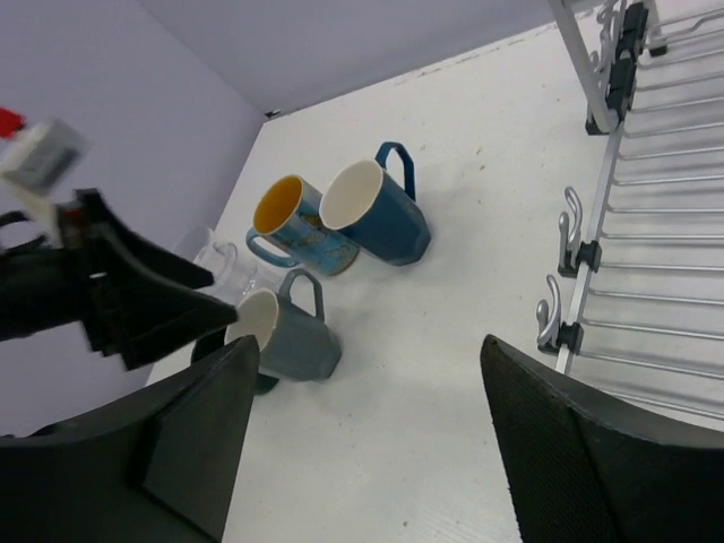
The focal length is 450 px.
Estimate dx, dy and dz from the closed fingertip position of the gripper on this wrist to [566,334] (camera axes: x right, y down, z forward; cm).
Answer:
(13.1, 1.9, 14.6)

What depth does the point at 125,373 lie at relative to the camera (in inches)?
31.31

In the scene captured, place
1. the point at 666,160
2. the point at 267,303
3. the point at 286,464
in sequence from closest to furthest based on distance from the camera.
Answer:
the point at 666,160, the point at 267,303, the point at 286,464

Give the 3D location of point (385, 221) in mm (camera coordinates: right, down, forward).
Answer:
(14, -56, 438)

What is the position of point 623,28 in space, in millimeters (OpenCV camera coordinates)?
(203, -201, 353)

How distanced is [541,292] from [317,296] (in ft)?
0.80

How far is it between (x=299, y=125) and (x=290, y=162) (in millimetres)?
91

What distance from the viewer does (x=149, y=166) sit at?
0.81 meters

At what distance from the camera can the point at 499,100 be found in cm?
53.6

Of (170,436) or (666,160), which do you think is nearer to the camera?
(170,436)

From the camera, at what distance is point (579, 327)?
295mm

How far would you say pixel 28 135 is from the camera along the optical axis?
24.5cm

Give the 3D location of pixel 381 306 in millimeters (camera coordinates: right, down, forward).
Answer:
(12, 31, 512)

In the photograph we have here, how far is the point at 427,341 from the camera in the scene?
1.487 ft

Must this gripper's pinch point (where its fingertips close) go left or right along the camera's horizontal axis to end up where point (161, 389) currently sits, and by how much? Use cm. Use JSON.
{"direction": "left", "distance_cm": 4.3}

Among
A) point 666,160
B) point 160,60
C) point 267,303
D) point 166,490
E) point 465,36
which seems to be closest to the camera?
point 166,490

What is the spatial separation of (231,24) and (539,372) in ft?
2.81

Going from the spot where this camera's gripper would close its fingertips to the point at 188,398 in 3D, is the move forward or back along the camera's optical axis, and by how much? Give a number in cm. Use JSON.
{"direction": "back", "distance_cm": 6.0}

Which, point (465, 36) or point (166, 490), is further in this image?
point (465, 36)

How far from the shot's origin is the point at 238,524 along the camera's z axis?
505mm

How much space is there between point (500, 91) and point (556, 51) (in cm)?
7.3

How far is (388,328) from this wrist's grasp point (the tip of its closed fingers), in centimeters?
34.5

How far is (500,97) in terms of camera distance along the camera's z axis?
53.6cm

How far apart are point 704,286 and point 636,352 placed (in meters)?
0.07

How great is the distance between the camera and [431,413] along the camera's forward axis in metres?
0.41

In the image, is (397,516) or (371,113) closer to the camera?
(397,516)

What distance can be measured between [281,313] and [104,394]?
53.1 centimetres
